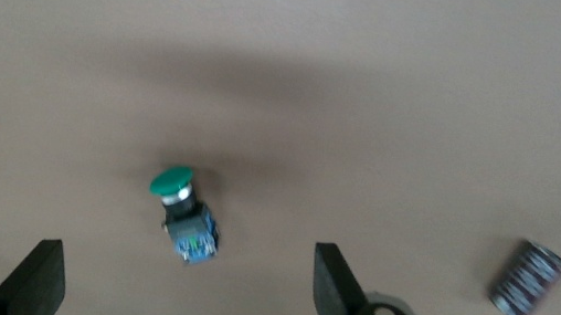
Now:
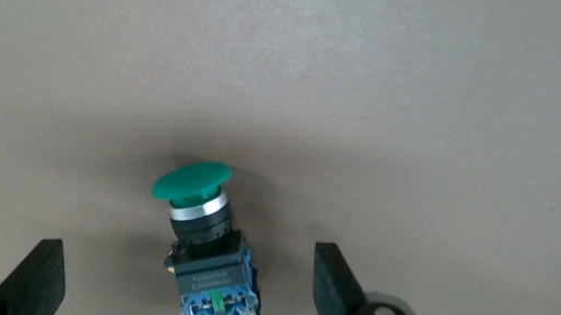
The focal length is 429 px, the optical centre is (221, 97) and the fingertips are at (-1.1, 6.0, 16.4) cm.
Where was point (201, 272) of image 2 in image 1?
[181, 229]
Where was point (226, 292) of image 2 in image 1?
[197, 238]
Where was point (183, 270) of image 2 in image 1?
[172, 228]
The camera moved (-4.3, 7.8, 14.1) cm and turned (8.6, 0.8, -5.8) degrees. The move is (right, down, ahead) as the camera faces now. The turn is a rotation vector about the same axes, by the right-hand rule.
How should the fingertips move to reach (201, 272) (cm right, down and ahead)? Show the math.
Match in image 1: (181, 229)
Lens distortion: small
With the camera's turn undone = (181, 229) rotated by (-8.6, -0.8, 5.8) degrees = (155, 298)
Disparity in x = 155 - 201 = -46 px
Pixels from centre = 155 - 221 = -66 px
Depth = (focal length × move right - pixels from centre × move ahead) / disparity = (429 × (-4.3) - (-66) × 14.1) / (-46) = (-1844.7 - (-930.6)) / (-46) = -914.1 / (-46) = 19.9 cm
Right of the camera = (x - centre x) × depth / focal length = (201 - 221) × 19.9 / 429 = -0.9 cm
Down from the camera = (y - centre y) × depth / focal length = (272 - 97) × 19.9 / 429 = 8.1 cm
From the fingertips = (right, down, depth) - fingertips = (-0.9, 8.1, 19.9) - (-1.1, 6.0, 16.4) = (0.2, 2.1, 3.5) cm
Would the fingertips close on that exact spot? no
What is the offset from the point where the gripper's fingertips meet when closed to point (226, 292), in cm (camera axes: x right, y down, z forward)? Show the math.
Match in image 1: (197, 238)
Lens distortion: small
With the camera's turn undone = (197, 238) rotated by (-8.6, -0.8, 5.8) degrees = (171, 310)
Disparity in x = 171 - 226 = -55 px
Pixels from centre = 171 - 221 = -50 px
Depth = (focal length × move right - pixels from centre × move ahead) / disparity = (429 × (-4.3) - (-50) × 14.1) / (-55) = (-1844.7 - (-705)) / (-55) = -1139.7 / (-55) = 20.7 cm
Right of the camera = (x - centre x) × depth / focal length = (226 - 221) × 20.7 / 429 = 0.2 cm
Down from the camera = (y - centre y) × depth / focal length = (292 - 97) × 20.7 / 429 = 9.4 cm
From the fingertips = (right, down, depth) - fingertips = (0.2, 9.4, 20.7) - (-1.1, 6.0, 16.4) = (1.3, 3.4, 4.3) cm
Would the fingertips close on that exact spot? no
